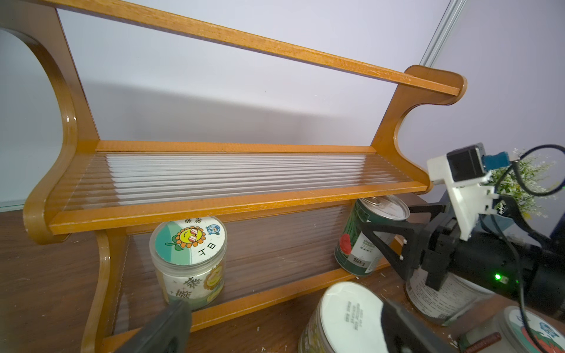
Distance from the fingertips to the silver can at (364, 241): 23.7 cm.
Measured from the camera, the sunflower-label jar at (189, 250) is 21.9 cm away.
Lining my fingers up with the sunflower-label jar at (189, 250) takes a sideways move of 10.3 cm left.
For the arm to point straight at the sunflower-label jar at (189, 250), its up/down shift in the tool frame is 6.5 cm down.
